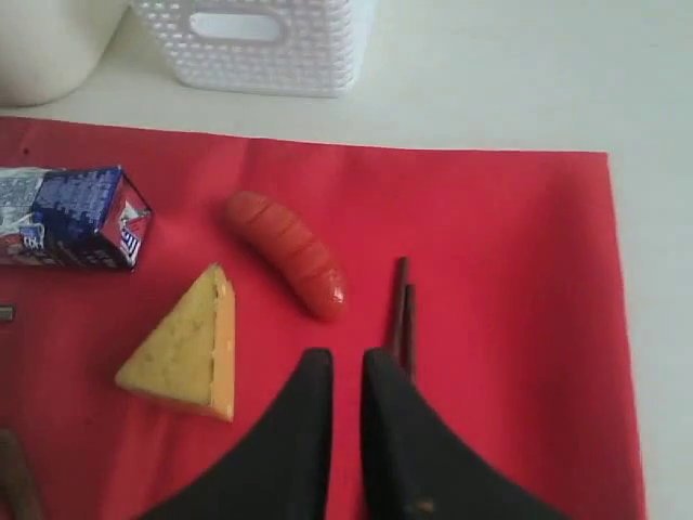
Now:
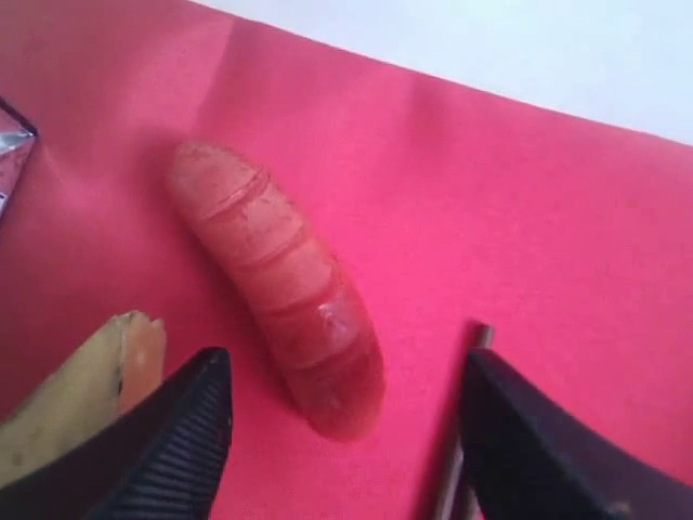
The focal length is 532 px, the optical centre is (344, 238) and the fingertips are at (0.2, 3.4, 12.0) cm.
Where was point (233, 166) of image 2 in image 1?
[256, 197]
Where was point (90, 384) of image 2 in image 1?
[202, 295]
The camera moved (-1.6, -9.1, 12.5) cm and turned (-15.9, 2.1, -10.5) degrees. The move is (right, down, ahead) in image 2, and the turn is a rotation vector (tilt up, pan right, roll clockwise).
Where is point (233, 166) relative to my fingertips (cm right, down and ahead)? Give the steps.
Same point in image 1: (256, 197)
Lens distortion: small
Corrected for the turn = (256, 197) rotated by (15.9, -2.1, 10.5) degrees = (253, 22)
Parallax in y = 22 - 166 = -144 px
Pixels from centre = 22 - 238 = -216 px
Depth = (focal length · move down - pixels from centre · move ahead) / parallax = (532 · (-9.1) - (-216) · 12.5) / (-144) = (-4841.2 - (-2700)) / (-144) = -2141.2 / (-144) = 14.9 cm
Right of the camera = (x - centre x) · depth / focal length = (233 - 344) · 14.9 / 532 = -3.1 cm
Down from the camera = (y - centre y) · depth / focal length = (166 - 238) · 14.9 / 532 = -2.0 cm
From the fingertips = (right, down, depth) - fingertips = (-3.1, -2.0, 14.9) - (0.2, 3.4, 12.0) = (-3.3, -5.4, 2.9) cm
Between the fingers? no
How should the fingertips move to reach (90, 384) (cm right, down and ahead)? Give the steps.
Same point in image 1: (202, 295)
Lens distortion: small
Corrected for the turn = (202, 295) rotated by (15.9, -2.1, 10.5) degrees = (184, 117)
Parallax in y = 117 - 384 = -267 px
Pixels from centre = 117 - 238 = -121 px
Depth = (focal length · move down - pixels from centre · move ahead) / parallax = (532 · (-9.1) - (-121) · 12.5) / (-267) = (-4841.2 - (-1512.5)) / (-267) = -3328.7 / (-267) = 12.5 cm
Right of the camera = (x - centre x) · depth / focal length = (90 - 344) · 12.5 / 532 = -6.0 cm
Down from the camera = (y - centre y) · depth / focal length = (384 - 238) · 12.5 / 532 = 3.4 cm
From the fingertips = (right, down, depth) - fingertips = (-6.0, 3.4, 12.5) - (0.2, 3.4, 12.0) = (-6.2, 0.0, 0.5) cm
Between the fingers? no
